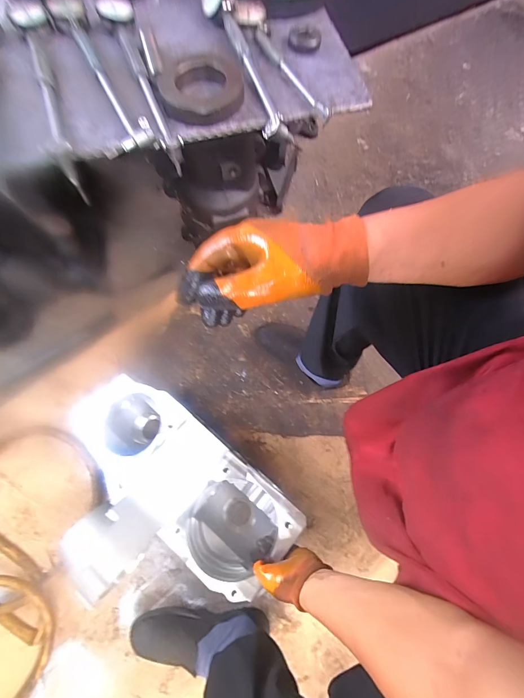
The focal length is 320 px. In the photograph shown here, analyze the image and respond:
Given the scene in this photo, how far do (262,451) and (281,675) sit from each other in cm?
37.6

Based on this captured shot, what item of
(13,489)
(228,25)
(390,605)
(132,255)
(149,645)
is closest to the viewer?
(390,605)

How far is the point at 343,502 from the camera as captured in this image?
70.8 centimetres

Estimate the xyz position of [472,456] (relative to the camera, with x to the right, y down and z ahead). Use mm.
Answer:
(208, 107, 306)

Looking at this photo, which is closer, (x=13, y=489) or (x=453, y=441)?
(x=453, y=441)

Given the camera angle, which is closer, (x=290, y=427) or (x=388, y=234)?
(x=388, y=234)

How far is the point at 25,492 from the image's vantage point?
735 millimetres

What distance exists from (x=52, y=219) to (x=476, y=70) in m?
1.549

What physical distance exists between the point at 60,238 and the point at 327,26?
645mm

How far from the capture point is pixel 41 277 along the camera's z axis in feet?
2.521

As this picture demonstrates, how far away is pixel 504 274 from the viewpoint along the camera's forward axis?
1.036 feet

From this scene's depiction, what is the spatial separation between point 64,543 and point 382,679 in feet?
1.625

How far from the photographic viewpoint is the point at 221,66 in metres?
0.463

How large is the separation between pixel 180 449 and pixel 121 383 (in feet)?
0.598

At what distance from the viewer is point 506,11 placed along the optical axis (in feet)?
4.094

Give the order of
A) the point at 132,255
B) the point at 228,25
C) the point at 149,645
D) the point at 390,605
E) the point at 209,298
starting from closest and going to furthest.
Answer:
the point at 209,298, the point at 390,605, the point at 228,25, the point at 149,645, the point at 132,255

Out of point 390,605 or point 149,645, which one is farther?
point 149,645

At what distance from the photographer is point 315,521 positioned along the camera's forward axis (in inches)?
27.41

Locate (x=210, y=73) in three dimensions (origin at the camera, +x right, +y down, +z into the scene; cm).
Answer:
(-7.3, -39.7, 46.6)

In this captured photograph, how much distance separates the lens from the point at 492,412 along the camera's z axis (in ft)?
0.996

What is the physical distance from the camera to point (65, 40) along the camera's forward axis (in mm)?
506

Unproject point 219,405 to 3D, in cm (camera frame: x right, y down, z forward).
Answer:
(-10.3, 14.1, 78.3)

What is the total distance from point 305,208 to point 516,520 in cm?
94.2
